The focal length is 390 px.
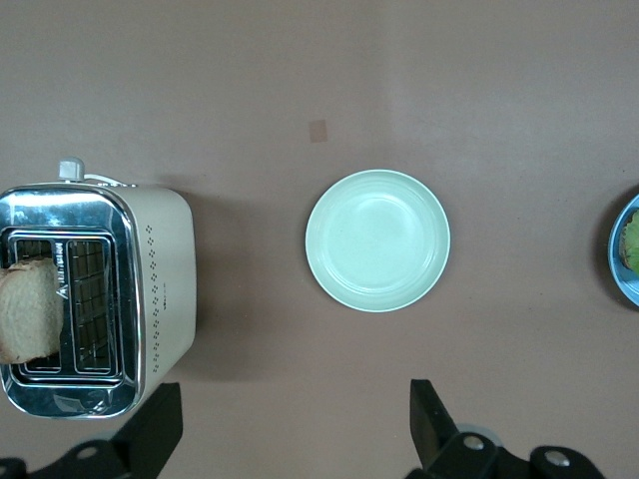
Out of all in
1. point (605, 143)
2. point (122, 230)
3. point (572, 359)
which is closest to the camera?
point (122, 230)

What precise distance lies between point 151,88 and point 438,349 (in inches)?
22.01

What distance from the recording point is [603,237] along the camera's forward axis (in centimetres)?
55.2

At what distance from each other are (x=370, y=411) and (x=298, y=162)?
39.0cm

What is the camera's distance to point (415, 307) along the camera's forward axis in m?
0.57

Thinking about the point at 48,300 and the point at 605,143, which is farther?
the point at 605,143

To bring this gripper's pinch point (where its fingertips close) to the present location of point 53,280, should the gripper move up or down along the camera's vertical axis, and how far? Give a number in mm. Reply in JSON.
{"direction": "up", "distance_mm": 24}

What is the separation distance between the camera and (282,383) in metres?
0.59

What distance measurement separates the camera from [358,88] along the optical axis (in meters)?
0.53

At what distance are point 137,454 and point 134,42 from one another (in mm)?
574

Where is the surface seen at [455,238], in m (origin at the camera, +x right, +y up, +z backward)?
(0.191, 0.008, -0.555)

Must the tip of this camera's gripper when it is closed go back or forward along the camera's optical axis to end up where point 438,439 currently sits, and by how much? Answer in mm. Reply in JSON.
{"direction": "back", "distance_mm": 50}

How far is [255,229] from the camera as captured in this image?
21.96 inches

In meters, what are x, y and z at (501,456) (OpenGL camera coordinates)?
(0.047, -0.056, -0.101)

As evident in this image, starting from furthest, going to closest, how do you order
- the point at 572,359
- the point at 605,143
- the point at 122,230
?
the point at 572,359
the point at 605,143
the point at 122,230

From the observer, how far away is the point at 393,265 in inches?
21.76

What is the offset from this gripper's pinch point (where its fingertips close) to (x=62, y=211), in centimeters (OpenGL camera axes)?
(-24.4, 9.4, -21.0)

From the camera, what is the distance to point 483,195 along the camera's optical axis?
21.54 inches

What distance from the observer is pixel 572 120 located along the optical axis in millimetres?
532

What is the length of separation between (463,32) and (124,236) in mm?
498

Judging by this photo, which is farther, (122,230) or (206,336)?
(206,336)

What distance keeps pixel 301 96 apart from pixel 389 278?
285 mm

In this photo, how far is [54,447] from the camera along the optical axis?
0.61 meters

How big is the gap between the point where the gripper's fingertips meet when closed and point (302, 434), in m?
0.49

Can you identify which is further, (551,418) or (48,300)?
(551,418)

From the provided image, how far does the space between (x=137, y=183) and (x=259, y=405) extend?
1.239 ft

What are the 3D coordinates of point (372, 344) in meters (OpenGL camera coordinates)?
(0.075, -0.151, -0.576)
